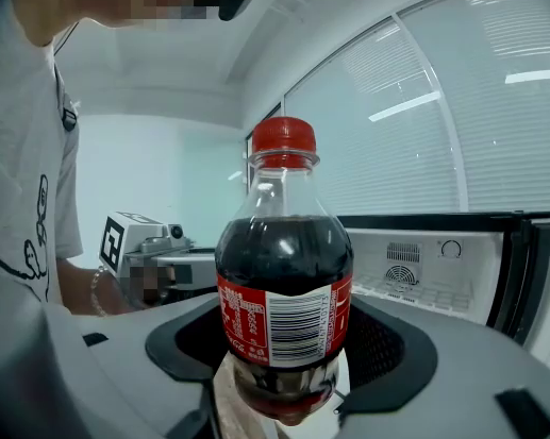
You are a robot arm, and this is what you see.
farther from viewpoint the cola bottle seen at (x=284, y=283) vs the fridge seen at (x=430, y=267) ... The fridge
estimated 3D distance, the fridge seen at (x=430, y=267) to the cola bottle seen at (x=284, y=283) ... 431 millimetres
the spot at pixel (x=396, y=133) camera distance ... 559 millimetres
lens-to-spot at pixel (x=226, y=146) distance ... 2001 millimetres
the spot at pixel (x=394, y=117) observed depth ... 551 millimetres
